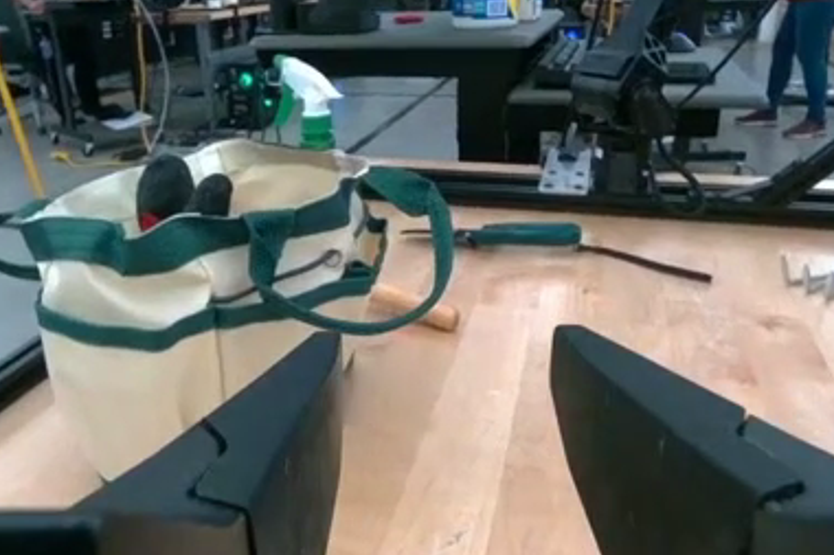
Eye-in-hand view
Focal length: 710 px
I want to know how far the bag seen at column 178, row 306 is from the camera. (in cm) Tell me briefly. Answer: Depth: 32.1 centimeters.
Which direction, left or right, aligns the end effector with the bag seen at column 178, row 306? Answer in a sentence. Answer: For the bag seen at column 178, row 306, it's left.
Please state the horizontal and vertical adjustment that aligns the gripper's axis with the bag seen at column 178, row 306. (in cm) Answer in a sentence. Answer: Move 10.0 centimeters left and 8.7 centimeters down.
